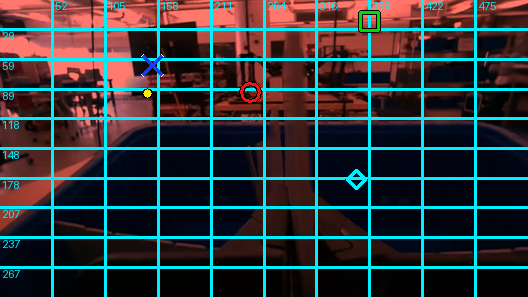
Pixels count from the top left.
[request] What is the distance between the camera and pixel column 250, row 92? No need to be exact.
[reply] Approximately 2.5 metres
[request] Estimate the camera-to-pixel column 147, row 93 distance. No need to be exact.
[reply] Approximately 2.4 metres
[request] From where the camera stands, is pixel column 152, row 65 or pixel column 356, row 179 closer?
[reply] Pixel column 356, row 179
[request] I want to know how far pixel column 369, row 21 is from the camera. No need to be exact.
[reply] Approximately 5.1 metres
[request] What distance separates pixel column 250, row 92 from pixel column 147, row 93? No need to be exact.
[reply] Approximately 0.9 metres
